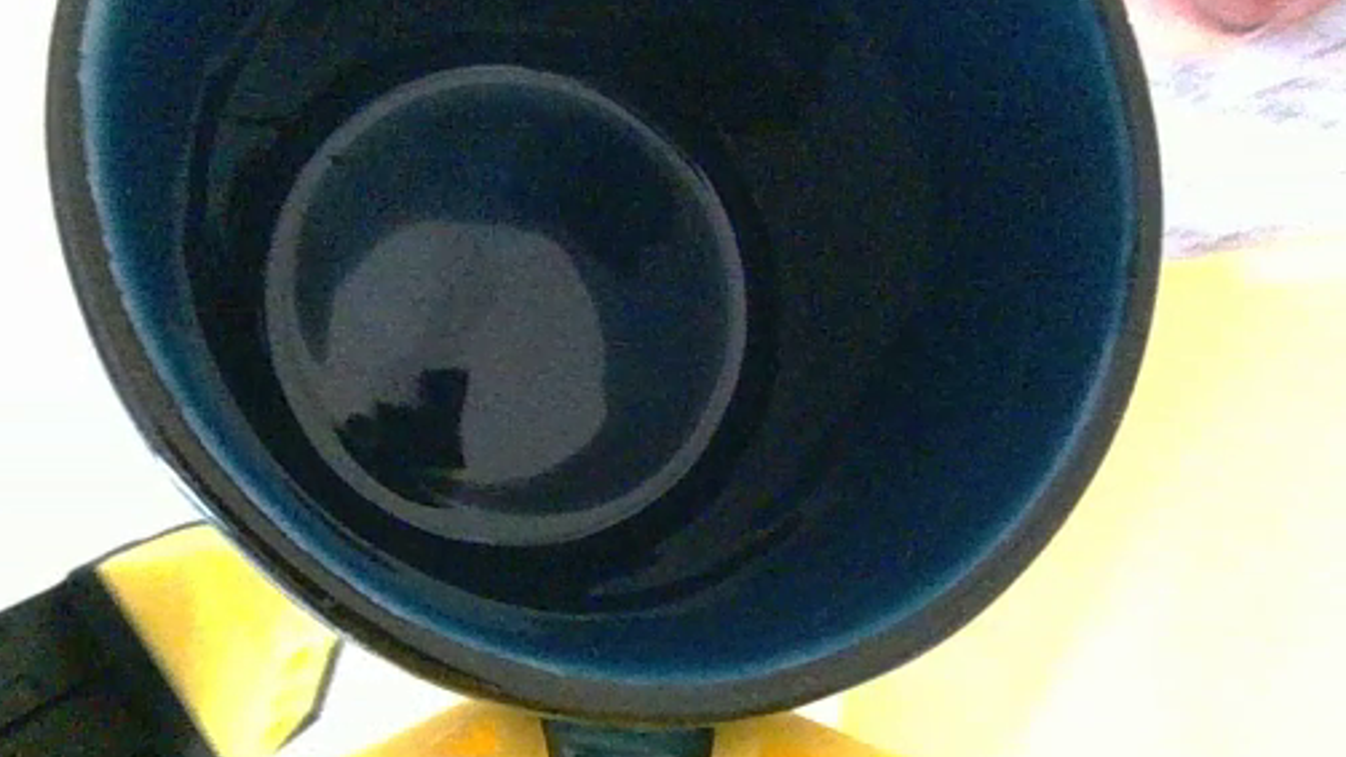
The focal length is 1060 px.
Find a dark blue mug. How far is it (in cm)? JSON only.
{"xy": [603, 121], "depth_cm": 13.9}
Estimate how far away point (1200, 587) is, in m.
0.348
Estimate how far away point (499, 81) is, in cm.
13.6
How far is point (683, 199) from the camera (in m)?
0.141
